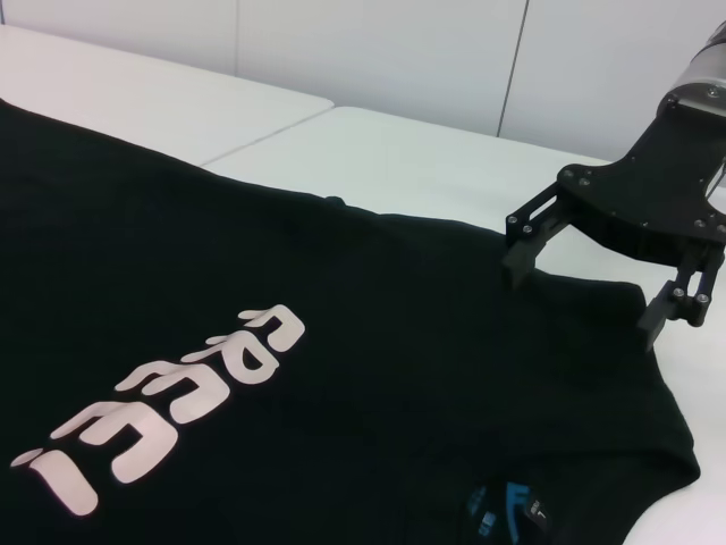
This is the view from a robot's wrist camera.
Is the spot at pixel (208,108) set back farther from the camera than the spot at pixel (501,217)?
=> Yes.
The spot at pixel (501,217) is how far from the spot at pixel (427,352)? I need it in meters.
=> 0.242
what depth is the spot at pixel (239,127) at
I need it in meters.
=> 0.729
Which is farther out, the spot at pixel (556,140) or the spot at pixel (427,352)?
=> spot at pixel (556,140)
